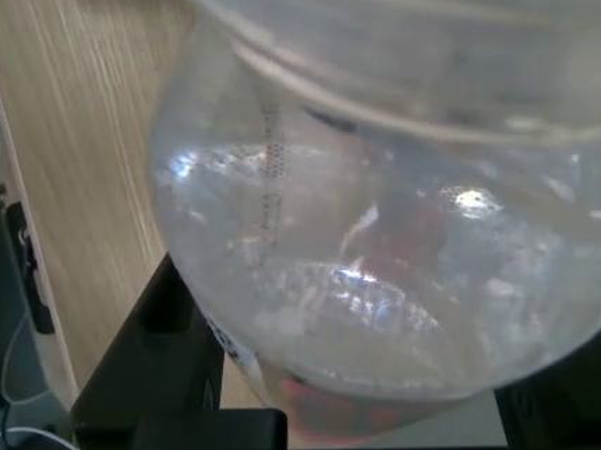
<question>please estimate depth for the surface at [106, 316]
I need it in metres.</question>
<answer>0.280 m.</answer>
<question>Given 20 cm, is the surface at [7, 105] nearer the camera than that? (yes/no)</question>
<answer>No.</answer>
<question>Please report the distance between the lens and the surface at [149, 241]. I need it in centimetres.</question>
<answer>30.7 cm.</answer>
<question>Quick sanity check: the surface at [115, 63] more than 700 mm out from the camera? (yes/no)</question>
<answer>No.</answer>
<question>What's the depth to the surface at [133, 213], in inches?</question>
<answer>11.8 in.</answer>
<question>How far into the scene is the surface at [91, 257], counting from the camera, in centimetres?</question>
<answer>27.9 cm.</answer>
